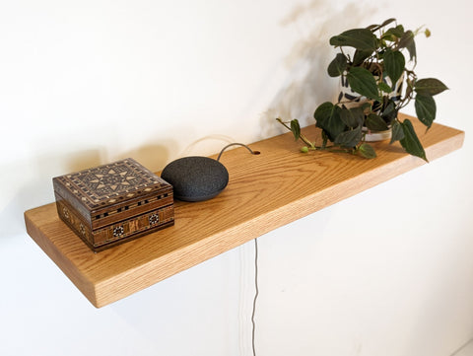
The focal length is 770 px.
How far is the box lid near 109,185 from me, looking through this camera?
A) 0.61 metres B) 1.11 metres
B)
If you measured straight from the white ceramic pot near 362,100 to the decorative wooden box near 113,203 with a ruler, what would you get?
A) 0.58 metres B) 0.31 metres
A)
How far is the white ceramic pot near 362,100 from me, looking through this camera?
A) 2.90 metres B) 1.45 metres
B)
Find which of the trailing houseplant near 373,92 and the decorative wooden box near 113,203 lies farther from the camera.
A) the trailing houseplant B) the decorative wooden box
A)
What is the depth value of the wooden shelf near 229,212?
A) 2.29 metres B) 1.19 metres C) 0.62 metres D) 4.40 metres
B)
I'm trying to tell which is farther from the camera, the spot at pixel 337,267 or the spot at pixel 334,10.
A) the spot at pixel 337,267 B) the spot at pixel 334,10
A)
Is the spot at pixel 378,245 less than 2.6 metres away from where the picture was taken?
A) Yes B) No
A)
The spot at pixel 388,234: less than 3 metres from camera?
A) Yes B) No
A)
